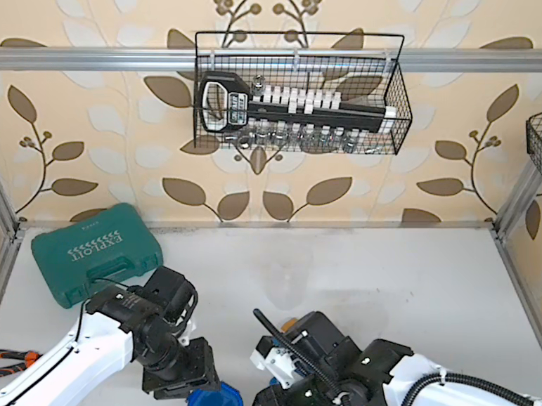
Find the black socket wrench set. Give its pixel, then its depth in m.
(230, 100), 0.851 m
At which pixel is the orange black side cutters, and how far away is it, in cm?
(28, 357), 99.7 cm
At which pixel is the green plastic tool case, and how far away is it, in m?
(79, 259), 1.117 m
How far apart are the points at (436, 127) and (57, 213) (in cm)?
87.7
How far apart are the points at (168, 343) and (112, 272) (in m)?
0.478
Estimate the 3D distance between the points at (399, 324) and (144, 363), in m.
0.603
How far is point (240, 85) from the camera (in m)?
0.825
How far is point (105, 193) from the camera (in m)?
1.210
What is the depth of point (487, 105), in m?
1.033
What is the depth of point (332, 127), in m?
0.882
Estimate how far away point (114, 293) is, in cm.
61.1
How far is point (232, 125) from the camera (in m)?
0.897
